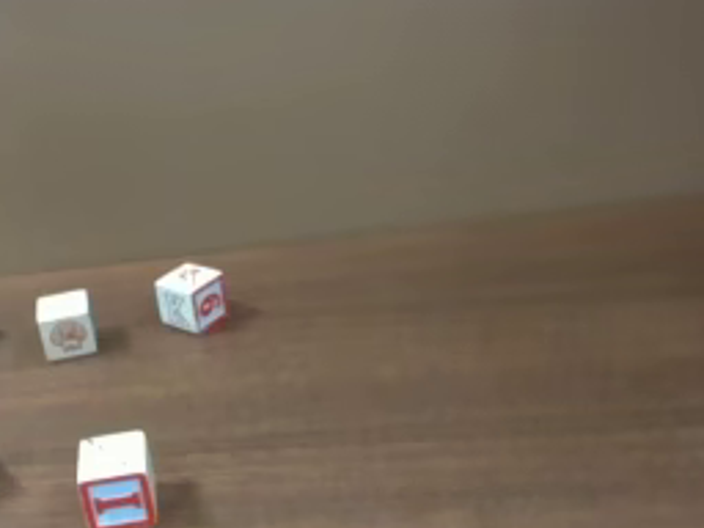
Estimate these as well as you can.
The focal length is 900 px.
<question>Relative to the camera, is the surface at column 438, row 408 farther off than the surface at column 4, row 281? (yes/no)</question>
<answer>No</answer>
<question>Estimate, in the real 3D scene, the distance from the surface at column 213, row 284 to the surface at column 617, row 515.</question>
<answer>Roughly 25.0 cm</answer>
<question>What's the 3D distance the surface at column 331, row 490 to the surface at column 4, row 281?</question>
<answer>Roughly 33.3 cm</answer>
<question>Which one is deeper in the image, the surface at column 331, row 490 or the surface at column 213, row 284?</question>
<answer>The surface at column 213, row 284</answer>
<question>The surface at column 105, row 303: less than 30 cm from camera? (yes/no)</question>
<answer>No</answer>
